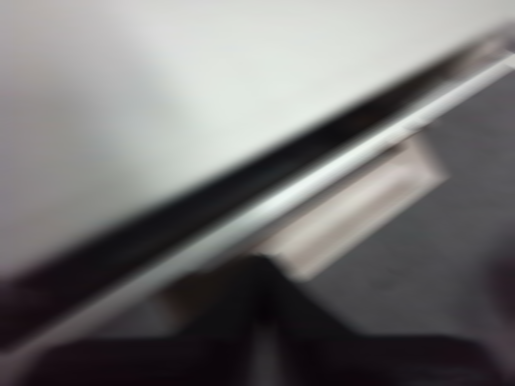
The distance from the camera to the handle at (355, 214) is 14.6 centimeters.
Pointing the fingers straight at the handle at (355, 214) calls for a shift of 3.6 centimeters to the right and 1.2 centimeters up.
